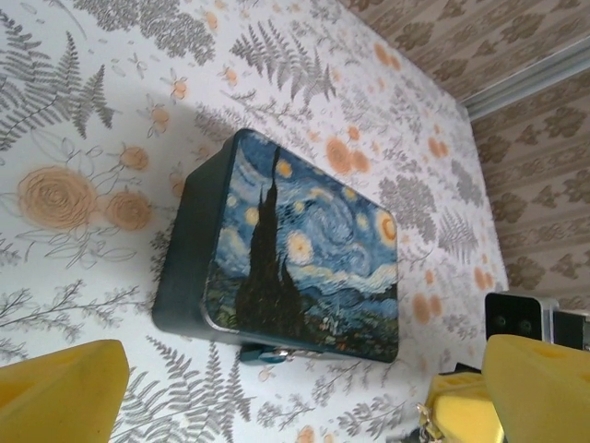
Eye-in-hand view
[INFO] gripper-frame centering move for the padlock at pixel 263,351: 2.7 cm to the left, then 11.9 cm down
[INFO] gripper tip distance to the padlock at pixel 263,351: 16.9 cm
